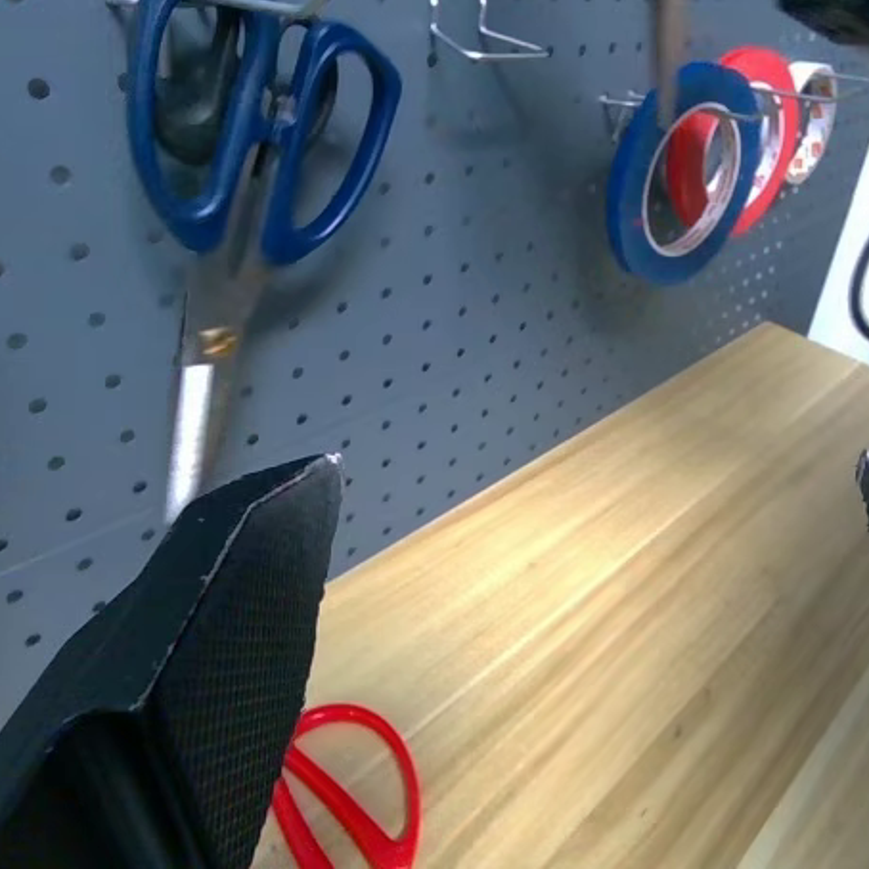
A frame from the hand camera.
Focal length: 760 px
<question>Give the true size of the handle seen at (328, 41) along its longest axis. Roughly is fine.</question>
<answer>7 centimeters</answer>
<question>Given the scissors seen at (268, 121) and the tape seen at (711, 89), return the one farther from the camera.</question>
<answer>The tape</answer>
<question>Measure the straight-line distance from the scissors seen at (268, 121) to the tape seen at (711, 89). Roughly is fine.</question>
<answer>25 centimeters</answer>
